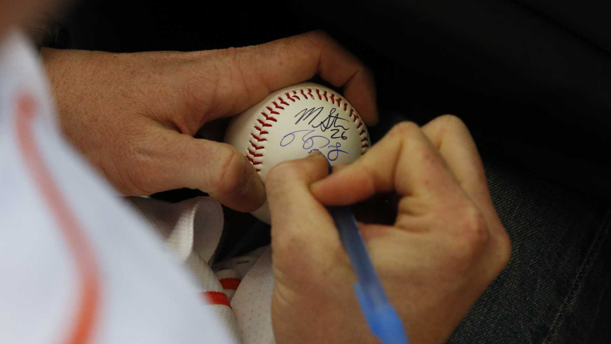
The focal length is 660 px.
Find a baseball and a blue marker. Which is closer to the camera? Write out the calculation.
Baseball: pixel (297, 130), depth ≈ 37.9 cm
Blue marker: pixel (377, 300), depth ≈ 27.5 cm
Comparison: 27.5 < 37.9
Closer: blue marker
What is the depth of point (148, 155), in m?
0.375
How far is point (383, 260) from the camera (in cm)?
28.1
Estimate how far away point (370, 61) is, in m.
0.424
